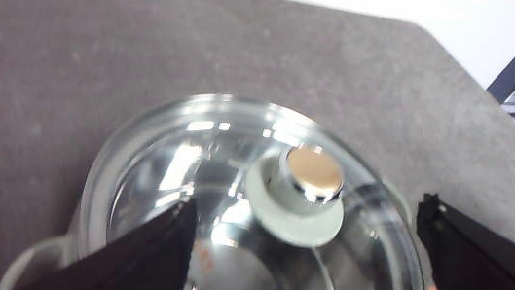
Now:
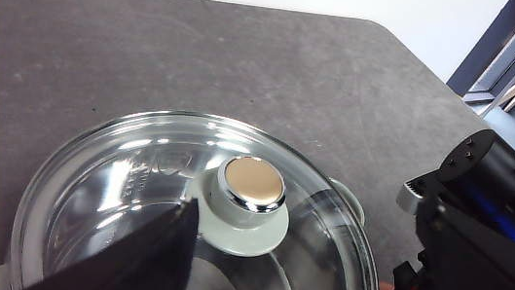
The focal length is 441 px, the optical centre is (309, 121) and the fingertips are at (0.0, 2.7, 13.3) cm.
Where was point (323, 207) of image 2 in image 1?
[371, 205]
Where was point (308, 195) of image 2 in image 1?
[356, 191]
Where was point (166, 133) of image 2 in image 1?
[227, 118]
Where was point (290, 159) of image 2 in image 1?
[341, 153]
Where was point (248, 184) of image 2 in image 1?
[310, 173]
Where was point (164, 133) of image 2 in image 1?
[225, 117]
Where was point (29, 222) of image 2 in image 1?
[95, 195]
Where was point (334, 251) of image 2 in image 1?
[380, 250]
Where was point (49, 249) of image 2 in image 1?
[112, 221]
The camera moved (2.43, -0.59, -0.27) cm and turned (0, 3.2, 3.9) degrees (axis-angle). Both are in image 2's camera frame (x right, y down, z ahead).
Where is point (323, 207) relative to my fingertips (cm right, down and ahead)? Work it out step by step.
In image 1: (371, 205)
Lens distortion: small
With the camera's turn undone = (371, 205) rotated by (0, -3.2, -3.9) degrees = (352, 201)
Shift in x = 352 − 323 = 29 px
Pixels from centre = 352 − 309 = 43 px
Depth = (focal length × move right − pixels from centre × move ahead) ÷ shift = (441 × 2.43 − 43 × (-0.27)) ÷ 29 = (1071.63 − (-11.61)) ÷ 29 = 1083.24 ÷ 29 = 37.4 cm
Right of the camera = (x − centre x) × depth ÷ focal length = (323 − 309) × 37.4 ÷ 441 = 1.2 cm
Down from the camera = (y − centre y) × depth ÷ focal length = (207 − 121) × 37.4 ÷ 441 = 7.3 cm
Offset = (right, down, depth) − fingertips = (1.2, 7.3, 37.4) − (0.0, 2.7, 13.3) = (1.2, 4.6, 24.1) cm
Is that point where the fingertips would close? no
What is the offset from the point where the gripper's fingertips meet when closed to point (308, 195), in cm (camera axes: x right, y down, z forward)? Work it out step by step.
In image 1: (356, 191)
Lens distortion: small
With the camera's turn undone = (356, 191) rotated by (0, -3.2, -3.9) degrees = (336, 188)
Shift in x = 336 − 308 = 28 px
Pixels from centre = 336 − 309 = 27 px
Depth = (focal length × move right − pixels from centre × move ahead) ÷ shift = (441 × 2.43 − 27 × (-0.27)) ÷ 28 = (1071.63 − (-7.29)) ÷ 28 = 1078.92 ÷ 28 = 38.5 cm
Right of the camera = (x − centre x) × depth ÷ focal length = (308 − 309) × 38.5 ÷ 441 = -0.1 cm
Down from the camera = (y − centre y) × depth ÷ focal length = (195 − 121) × 38.5 ÷ 441 = 6.5 cm
Offset = (right, down, depth) − fingertips = (-0.1, 6.5, 38.5) − (0.0, 2.7, 13.3) = (-0.1, 3.8, 25.2) cm
Is that point where the fingertips would close? no
